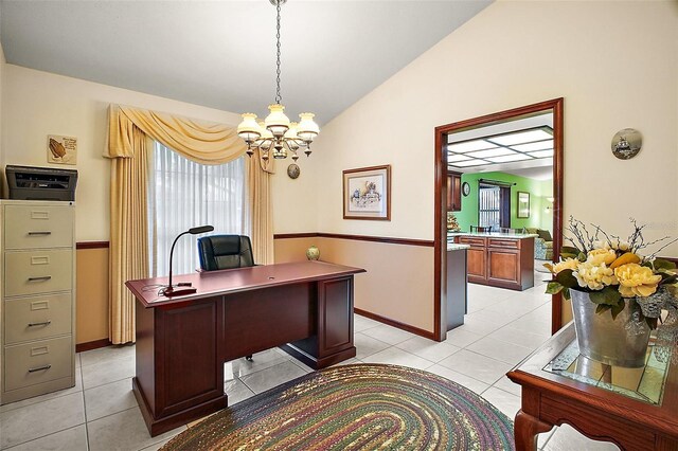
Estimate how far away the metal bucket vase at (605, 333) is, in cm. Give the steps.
Edge pixels: (574, 330), (650, 330)
True span ~ 25.8 cm
Span in pixels = 650 - 574 = 76 px
Focal length ~ 330 px
Depth = focal length * true span / span in pixels = 330 * 25.8 / 76 = 112.0 cm
